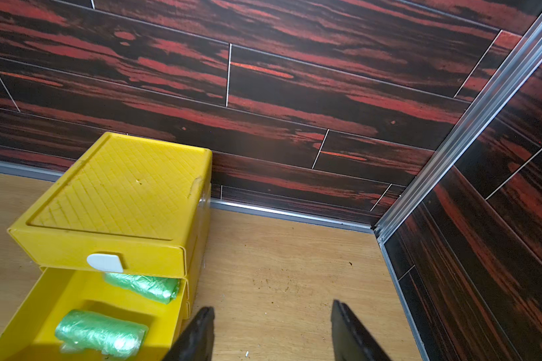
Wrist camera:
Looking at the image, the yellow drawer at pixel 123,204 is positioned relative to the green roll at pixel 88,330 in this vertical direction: up.
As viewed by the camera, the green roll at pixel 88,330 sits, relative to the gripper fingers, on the left.
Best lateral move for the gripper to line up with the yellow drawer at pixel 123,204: left.
